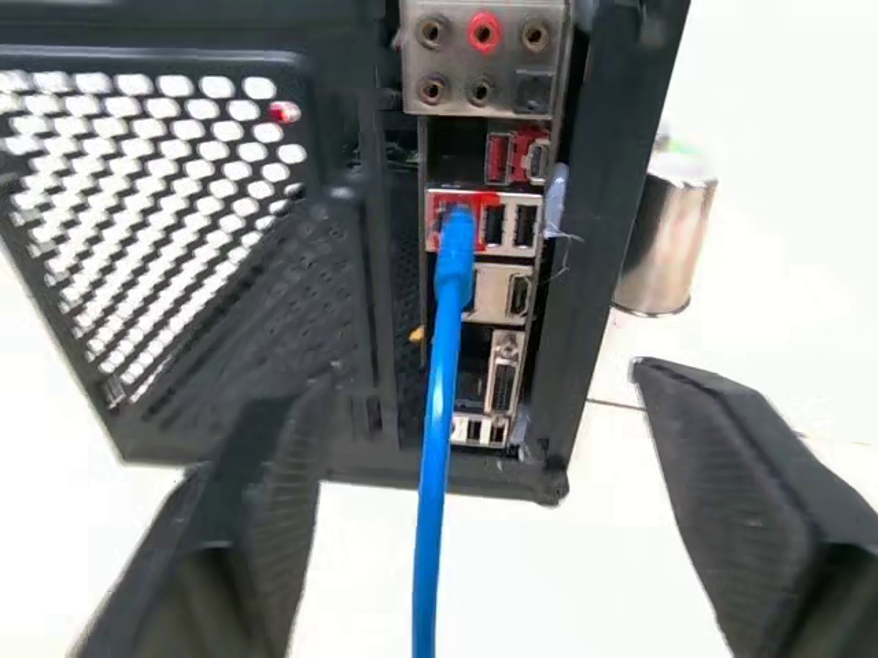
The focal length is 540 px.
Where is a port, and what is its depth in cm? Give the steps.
Position in the image: (526, 213)
Edges: (523, 247), (527, 205)
Size in pixels = sqrt((527 - 523)^2 + (247 - 205)^2) = 42 px
Real size: about 1.3 cm
Distance = focal length * real size / size in pixels = 540 * 1.3 / 42 = 16.7 cm
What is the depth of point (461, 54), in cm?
12.8
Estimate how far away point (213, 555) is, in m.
0.061
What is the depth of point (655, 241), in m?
0.314
